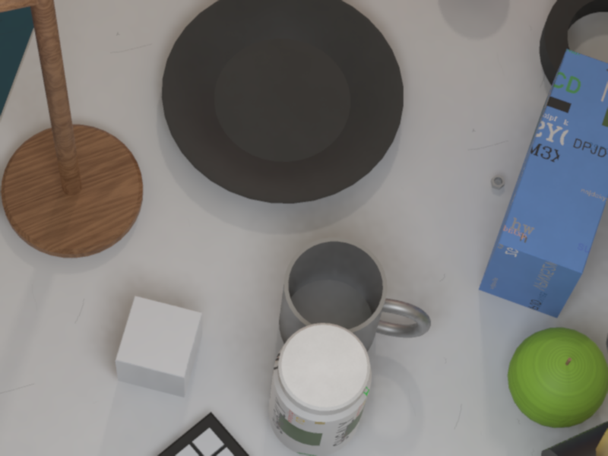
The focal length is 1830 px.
Operator: I'd like to know the distance between the plate at (x=283, y=97) and the jar at (x=319, y=389). (in centimeters)
Robot: 29
Operator: Depth comparison between the plate at (x=283, y=97) and the jar at (x=319, y=389): which is farther?
Robot: plate
Operator: Where along the depth axis is the block at (x=159, y=346), counting from the camera (centimeters)?
Robot: 130
Operator: Tell me the distance between the camera and the mug at (x=343, y=293). (in centimeters)
Robot: 137
Operator: Is the spot at (x=1, y=99) in excess of 400cm from the lens?
Robot: No
Operator: What distance is the spot at (x=378, y=201) from the camera at (centimeters)?
Robot: 140
